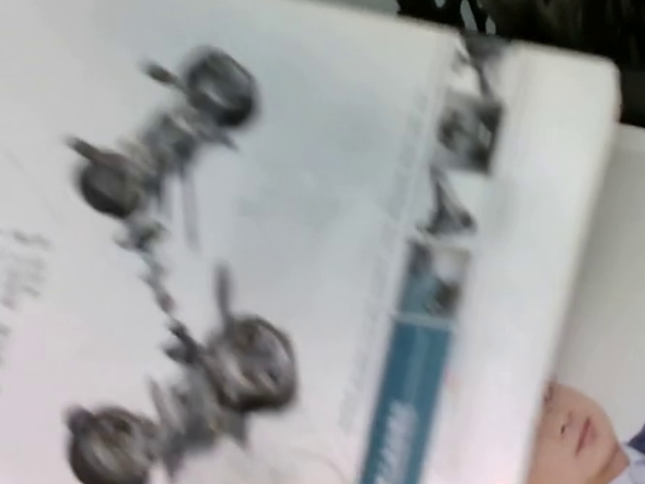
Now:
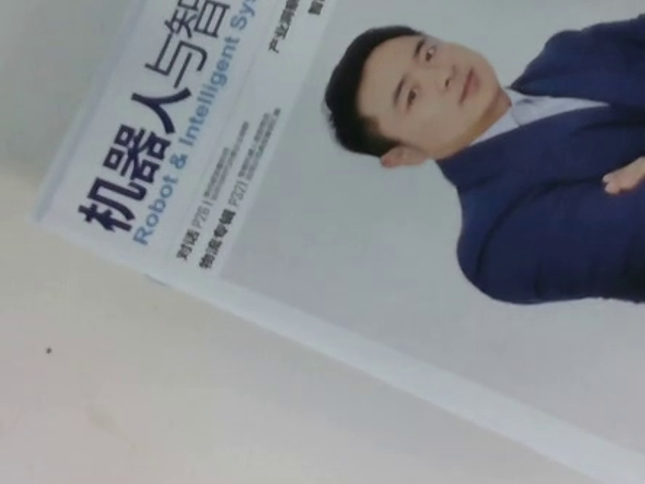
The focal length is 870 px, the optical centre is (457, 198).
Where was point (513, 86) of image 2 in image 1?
[631, 443]
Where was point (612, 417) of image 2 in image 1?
out of view
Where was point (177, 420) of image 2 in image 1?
out of view
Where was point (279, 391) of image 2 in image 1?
out of view
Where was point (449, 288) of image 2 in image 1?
out of view
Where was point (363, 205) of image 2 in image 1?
out of view
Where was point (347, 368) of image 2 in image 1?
out of view
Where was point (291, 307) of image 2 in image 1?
out of view
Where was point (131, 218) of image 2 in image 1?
out of view
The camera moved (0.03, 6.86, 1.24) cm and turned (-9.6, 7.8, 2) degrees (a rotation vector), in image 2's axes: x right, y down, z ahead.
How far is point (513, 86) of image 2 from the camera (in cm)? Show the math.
Same point in image 1: (631, 443)
Lens distortion: small
Corrected for the turn = (631, 443) rotated by (9.6, -7.8, -2) degrees = (512, 284)
Disparity in y = 284 − 86 = 198 px
Pixels from centre = 284 − 198 = 86 px
Depth = (focal length × move down − pixels from centre × move ahead) ÷ disparity = (870 × 6.86 − 86 × 1.24) ÷ 198 = (5968.2 − 106.64) ÷ 198 = 5861.56 ÷ 198 = 29.6 cm
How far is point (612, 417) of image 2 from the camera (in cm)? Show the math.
Same point in image 1: out of view, so can't triangulate
Depth ≈ 26.3 cm
